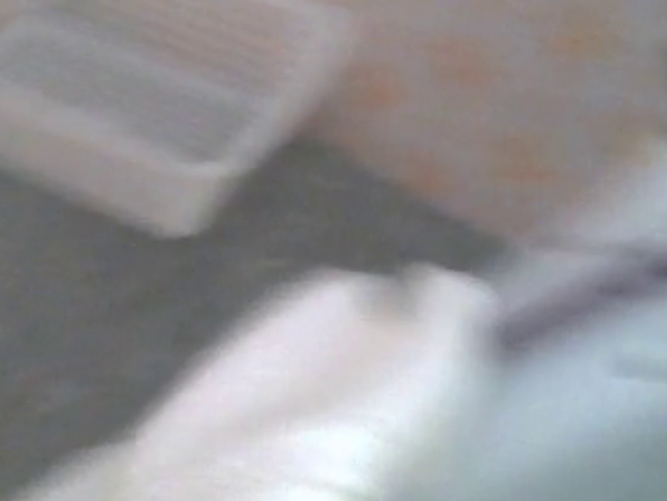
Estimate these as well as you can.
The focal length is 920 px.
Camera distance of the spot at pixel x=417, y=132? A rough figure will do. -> approx. 84 centimetres
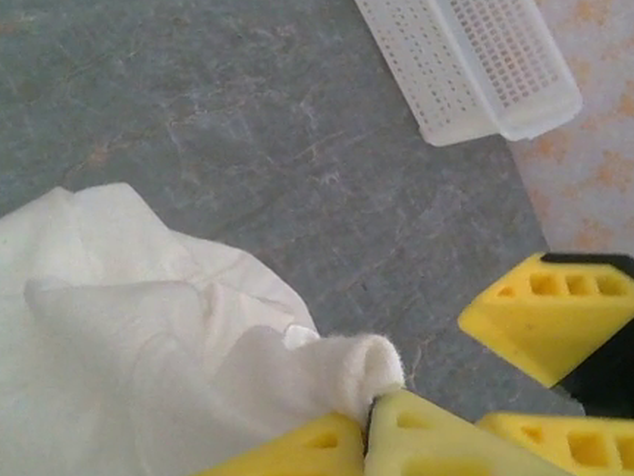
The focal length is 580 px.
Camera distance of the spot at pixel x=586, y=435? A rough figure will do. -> approx. 16 centimetres
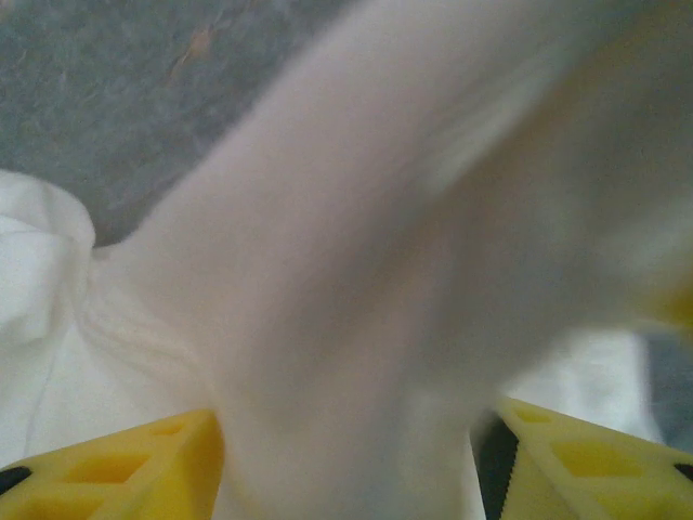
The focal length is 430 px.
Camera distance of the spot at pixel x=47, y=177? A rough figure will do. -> approx. 23 centimetres
